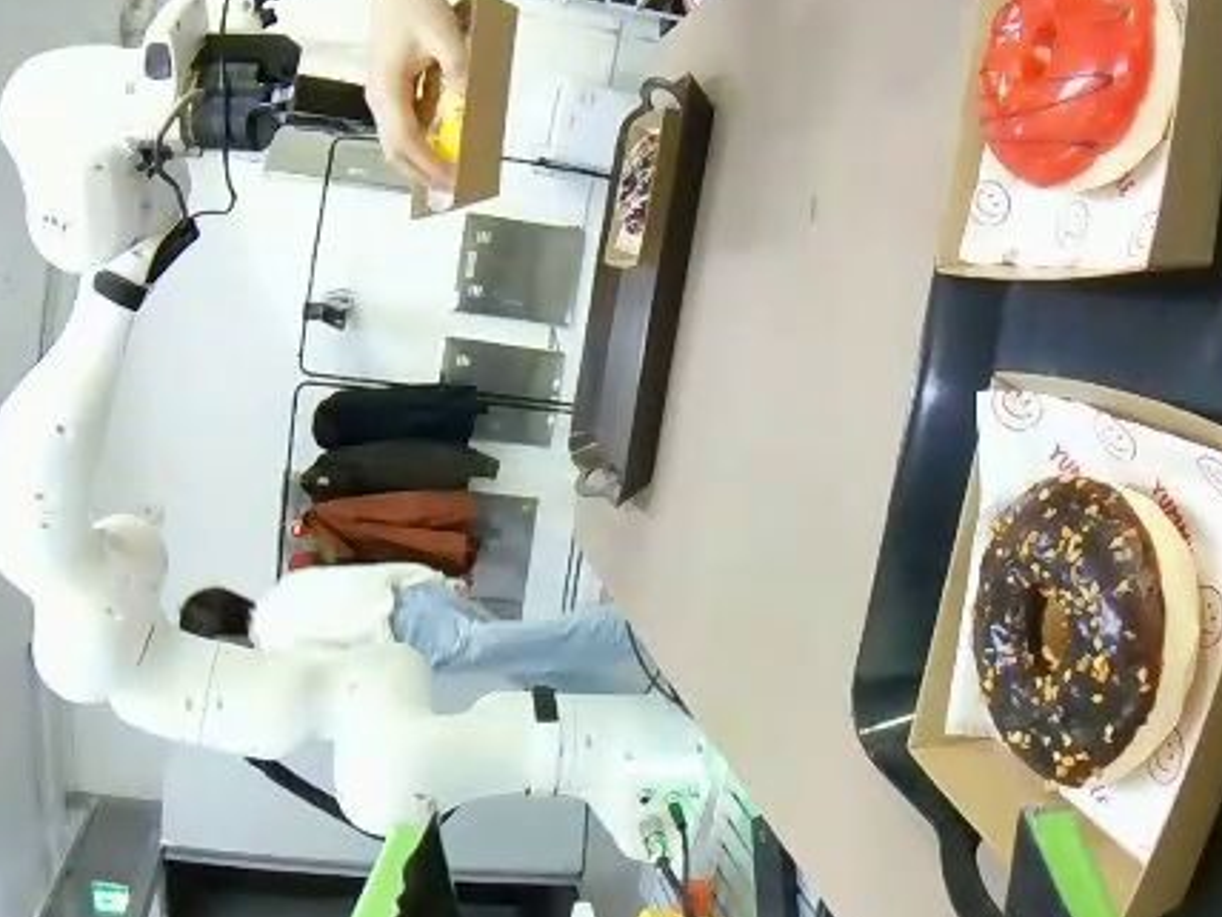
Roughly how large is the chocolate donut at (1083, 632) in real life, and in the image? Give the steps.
True size ≈ 9.1 cm
Edges: (1084, 478), (1084, 784)
Apparent size = 784 - 478 = 306 px
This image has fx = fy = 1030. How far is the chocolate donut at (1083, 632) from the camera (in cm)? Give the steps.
Distance = focal length * true size / apparent size = 1030 * 9.1 / 306 = 30.6 cm
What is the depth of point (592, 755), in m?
1.05
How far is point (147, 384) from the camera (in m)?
3.69
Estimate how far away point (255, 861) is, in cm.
411.0
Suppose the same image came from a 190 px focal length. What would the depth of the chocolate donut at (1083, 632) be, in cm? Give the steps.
Distance = focal length * true size / apparent size = 190 * 9.1 / 306 = 5.7 cm
